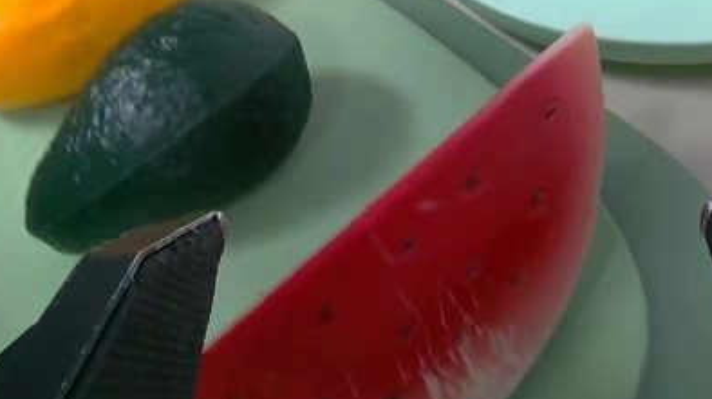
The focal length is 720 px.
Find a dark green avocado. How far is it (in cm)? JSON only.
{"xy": [194, 112], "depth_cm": 17.9}
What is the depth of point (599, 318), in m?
0.168
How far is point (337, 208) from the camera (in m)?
0.202
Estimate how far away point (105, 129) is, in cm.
17.9
